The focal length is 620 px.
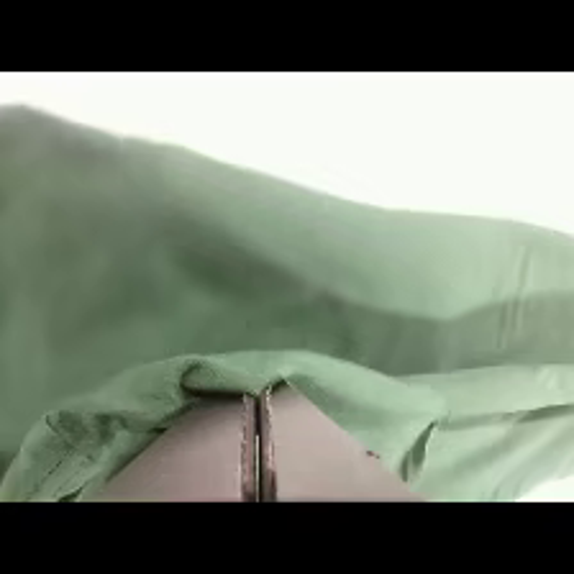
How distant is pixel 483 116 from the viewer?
0.336 m

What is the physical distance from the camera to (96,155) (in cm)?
21.0

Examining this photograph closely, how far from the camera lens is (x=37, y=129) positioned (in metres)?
0.198

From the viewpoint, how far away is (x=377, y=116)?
0.287 m

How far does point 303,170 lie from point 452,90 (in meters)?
0.109

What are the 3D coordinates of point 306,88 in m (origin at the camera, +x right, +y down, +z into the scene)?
(0.016, -0.088, 0.258)

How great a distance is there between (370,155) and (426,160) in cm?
4.2

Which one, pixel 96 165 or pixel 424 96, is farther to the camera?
pixel 424 96

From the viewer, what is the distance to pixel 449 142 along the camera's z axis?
1.059 feet

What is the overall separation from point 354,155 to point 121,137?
4.50 inches

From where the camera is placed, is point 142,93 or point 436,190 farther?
point 436,190

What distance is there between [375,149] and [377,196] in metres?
0.022

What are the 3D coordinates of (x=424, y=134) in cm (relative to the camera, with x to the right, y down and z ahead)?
(7.9, -8.2, 30.9)

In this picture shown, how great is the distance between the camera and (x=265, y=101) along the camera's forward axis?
0.807ft

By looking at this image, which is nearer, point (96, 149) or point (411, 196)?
point (96, 149)

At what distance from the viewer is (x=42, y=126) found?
7.81 inches

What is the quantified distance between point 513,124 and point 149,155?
0.763ft

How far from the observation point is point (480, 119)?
335 mm

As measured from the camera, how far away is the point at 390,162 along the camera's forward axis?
29.7 centimetres

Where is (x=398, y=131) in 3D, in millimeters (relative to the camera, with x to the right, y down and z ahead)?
(63, -80, 298)

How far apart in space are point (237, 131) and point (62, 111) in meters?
0.068
